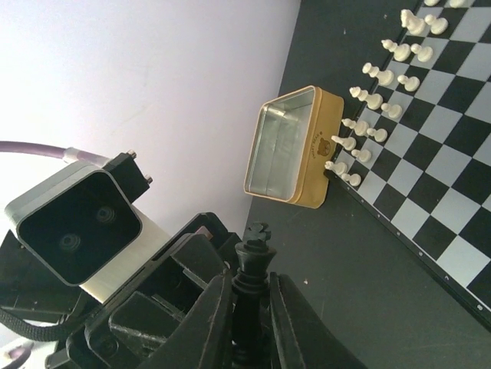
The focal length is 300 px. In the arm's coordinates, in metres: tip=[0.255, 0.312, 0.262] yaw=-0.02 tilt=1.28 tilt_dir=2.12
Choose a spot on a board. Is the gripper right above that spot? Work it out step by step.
Board: pixel (425, 184)
Spot straight below the gripper: (251, 290)
Offset right in the picture ≈ -0.065 m, ignoring height (the point only appears right of the landing spot because of the viewpoint)
Offset up in the picture ≈ 0.127 m
Picture right, in the arm's axes = (cos(yaw), sin(yaw)) = (cos(-0.02), sin(-0.02)) = (1.000, -0.020)
Picture up, in the arm's axes = (-sin(yaw), cos(yaw)) = (0.020, 1.000)
Move = offset right · picture right + offset up · picture up = -0.065 · (1.000, -0.020) + 0.127 · (0.020, 1.000) = (-0.062, 0.128) m
Target = tip + move = (0.255, 0.312) + (-0.062, 0.128) = (0.193, 0.440) m
Length of the move = √((-0.062)² + 0.128²) = 0.142 m
Lined up (within 0.02 m)? 0.142 ≥ 0.02, so no
